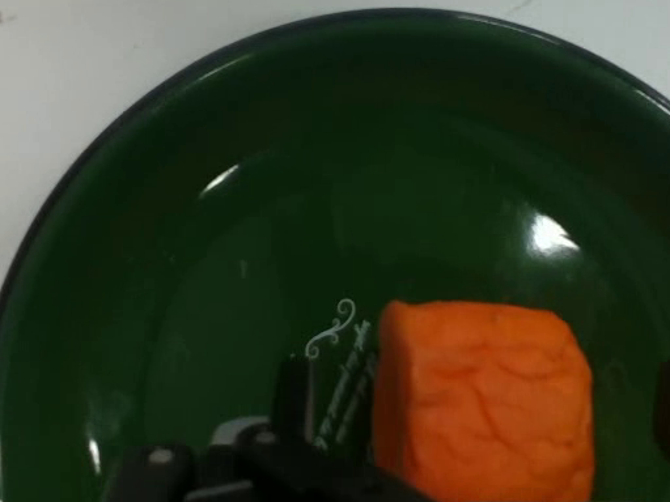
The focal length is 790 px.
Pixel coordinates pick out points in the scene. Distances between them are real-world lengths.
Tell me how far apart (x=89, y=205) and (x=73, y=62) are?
0.066 metres

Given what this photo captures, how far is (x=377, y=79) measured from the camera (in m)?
0.242

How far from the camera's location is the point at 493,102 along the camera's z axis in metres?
0.240

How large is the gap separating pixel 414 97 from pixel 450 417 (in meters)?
0.108

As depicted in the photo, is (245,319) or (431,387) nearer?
(431,387)

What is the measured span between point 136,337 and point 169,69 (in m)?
0.090

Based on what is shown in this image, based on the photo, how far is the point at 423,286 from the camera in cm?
23.9

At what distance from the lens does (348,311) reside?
238mm

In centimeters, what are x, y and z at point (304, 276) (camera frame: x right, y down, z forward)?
(-0.9, 0.8, 24.1)

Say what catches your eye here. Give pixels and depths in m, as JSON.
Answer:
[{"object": "soft-looking orange rectangular block", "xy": [484, 399], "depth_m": 0.180}]

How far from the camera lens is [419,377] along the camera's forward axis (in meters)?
0.180

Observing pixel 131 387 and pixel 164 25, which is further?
pixel 164 25

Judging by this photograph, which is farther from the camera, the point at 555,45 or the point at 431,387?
the point at 555,45

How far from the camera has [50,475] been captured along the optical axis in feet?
0.719

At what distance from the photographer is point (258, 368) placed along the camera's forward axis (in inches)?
9.28

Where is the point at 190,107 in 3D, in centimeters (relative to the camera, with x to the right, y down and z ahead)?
(-4.3, -4.2, 23.4)

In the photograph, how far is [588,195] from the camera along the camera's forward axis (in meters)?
0.237

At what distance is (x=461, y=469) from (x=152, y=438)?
0.324 feet
